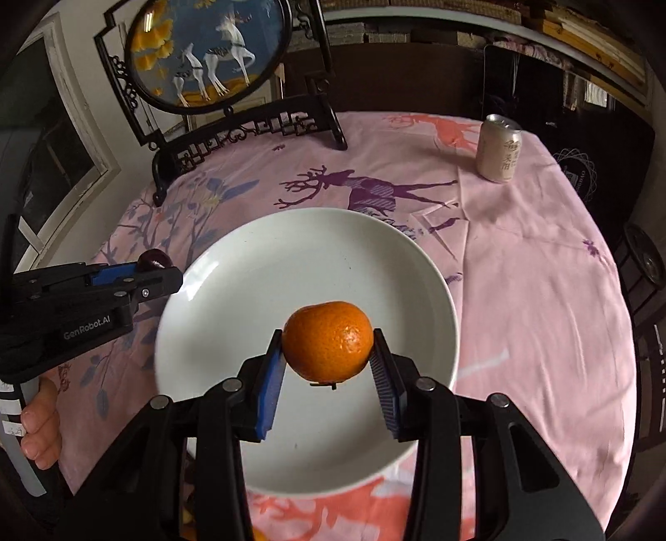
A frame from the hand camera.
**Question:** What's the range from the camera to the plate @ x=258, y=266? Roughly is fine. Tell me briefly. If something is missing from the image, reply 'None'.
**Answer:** The camera is separated from the plate @ x=258, y=266 by 10in.

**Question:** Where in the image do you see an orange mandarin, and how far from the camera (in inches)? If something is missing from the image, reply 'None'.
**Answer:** x=328, y=341, 4in

